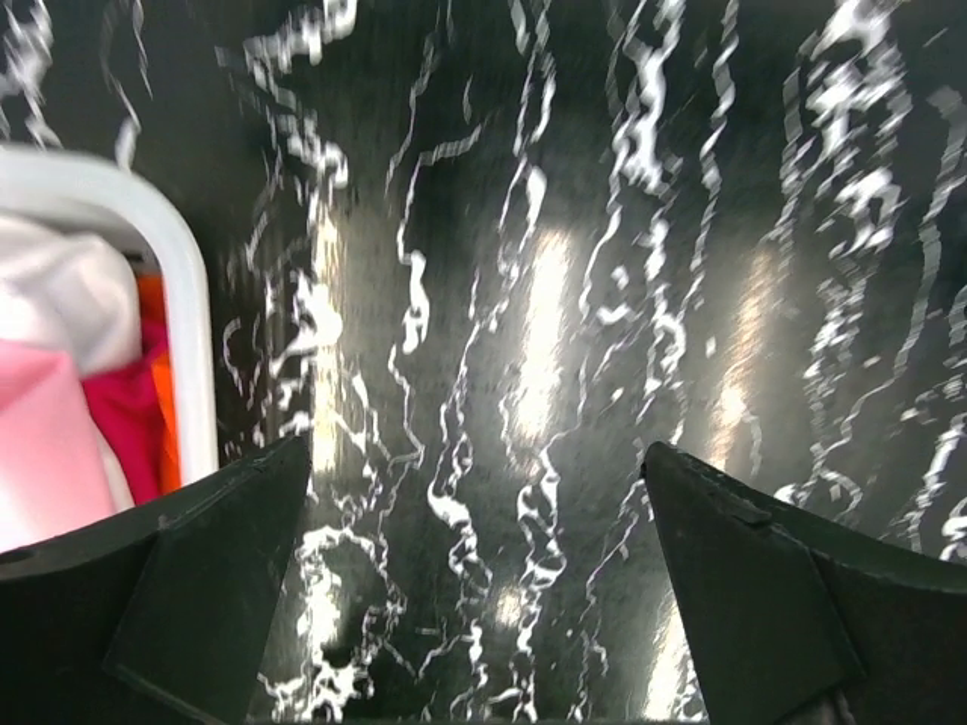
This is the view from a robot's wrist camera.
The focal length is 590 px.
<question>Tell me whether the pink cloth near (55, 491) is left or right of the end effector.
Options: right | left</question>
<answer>left</answer>
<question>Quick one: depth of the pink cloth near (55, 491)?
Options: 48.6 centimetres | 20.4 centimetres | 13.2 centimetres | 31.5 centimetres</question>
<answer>20.4 centimetres</answer>
